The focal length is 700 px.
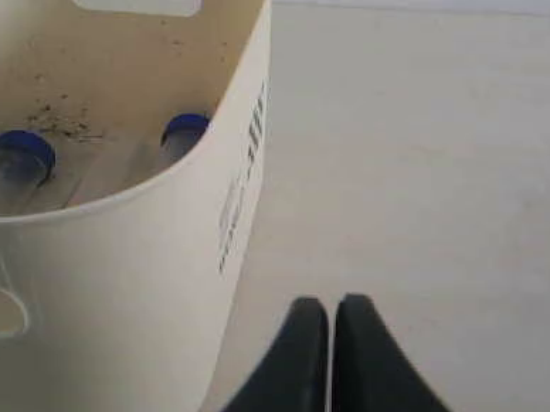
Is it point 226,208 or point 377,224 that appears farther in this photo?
point 377,224

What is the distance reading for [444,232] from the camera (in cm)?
39.5

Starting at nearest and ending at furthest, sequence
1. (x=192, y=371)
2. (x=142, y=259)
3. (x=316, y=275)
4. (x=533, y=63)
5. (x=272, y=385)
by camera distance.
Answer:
(x=272, y=385), (x=142, y=259), (x=192, y=371), (x=316, y=275), (x=533, y=63)

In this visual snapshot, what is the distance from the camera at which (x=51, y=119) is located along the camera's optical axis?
45.1 centimetres

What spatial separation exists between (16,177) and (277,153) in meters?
0.16

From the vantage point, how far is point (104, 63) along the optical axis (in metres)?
0.43

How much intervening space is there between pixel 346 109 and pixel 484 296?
0.20 m

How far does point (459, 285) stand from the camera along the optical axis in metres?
0.36

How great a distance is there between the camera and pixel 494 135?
0.47 m

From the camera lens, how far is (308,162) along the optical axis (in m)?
0.45

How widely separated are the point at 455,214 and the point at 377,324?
317 mm

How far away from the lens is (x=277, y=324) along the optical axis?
34.6cm

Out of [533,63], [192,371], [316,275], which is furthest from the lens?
[533,63]

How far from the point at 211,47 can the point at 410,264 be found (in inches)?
6.67

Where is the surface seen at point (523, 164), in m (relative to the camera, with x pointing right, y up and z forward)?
(0.162, 0.027, 0.445)

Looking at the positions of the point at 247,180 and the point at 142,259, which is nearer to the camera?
the point at 142,259

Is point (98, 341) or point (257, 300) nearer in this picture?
point (98, 341)

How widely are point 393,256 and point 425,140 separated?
0.12 metres

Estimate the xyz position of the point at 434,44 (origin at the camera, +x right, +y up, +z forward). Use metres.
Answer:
(0.137, 0.139, 0.584)

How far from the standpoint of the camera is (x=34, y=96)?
43.9cm

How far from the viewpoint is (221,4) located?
0.38 m

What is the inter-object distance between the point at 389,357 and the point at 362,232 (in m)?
0.30

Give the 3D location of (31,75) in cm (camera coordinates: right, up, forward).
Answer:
(-14.4, 7.8, 43.0)
